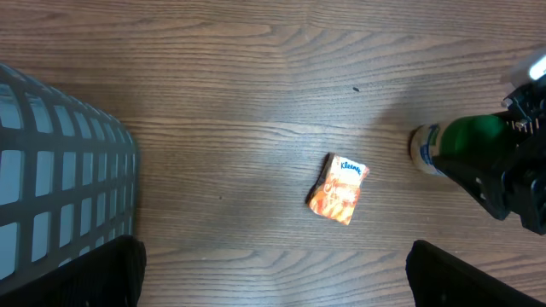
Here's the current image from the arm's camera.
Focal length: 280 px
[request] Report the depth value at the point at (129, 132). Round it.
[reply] 31cm
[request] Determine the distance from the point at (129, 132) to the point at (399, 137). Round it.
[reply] 33cm
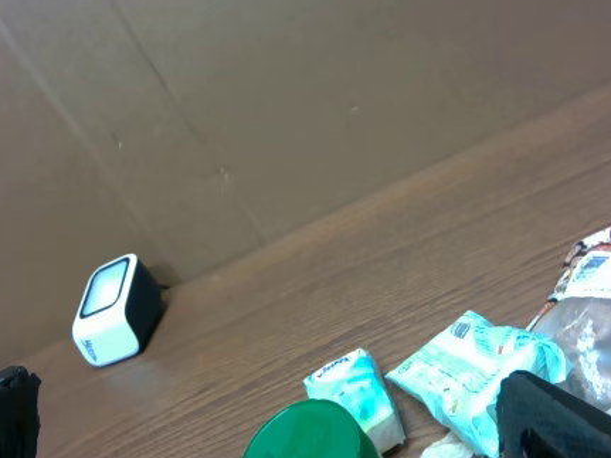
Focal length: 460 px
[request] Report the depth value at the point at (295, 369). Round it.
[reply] 40cm
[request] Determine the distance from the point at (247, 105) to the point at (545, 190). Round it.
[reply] 35cm
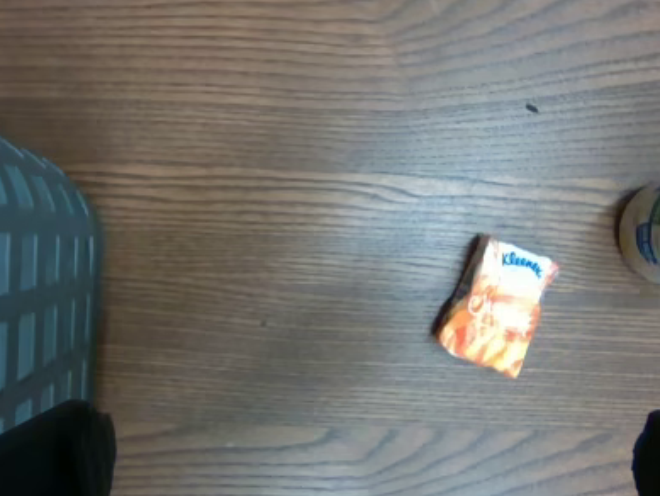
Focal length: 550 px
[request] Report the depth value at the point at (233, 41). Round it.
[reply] 35cm
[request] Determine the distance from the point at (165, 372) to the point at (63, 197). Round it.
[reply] 13cm
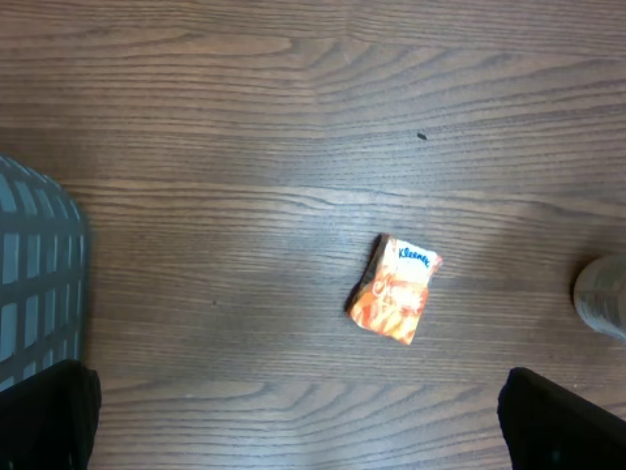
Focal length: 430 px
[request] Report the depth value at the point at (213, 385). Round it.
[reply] 35cm
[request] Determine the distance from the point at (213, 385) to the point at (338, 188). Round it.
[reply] 19cm
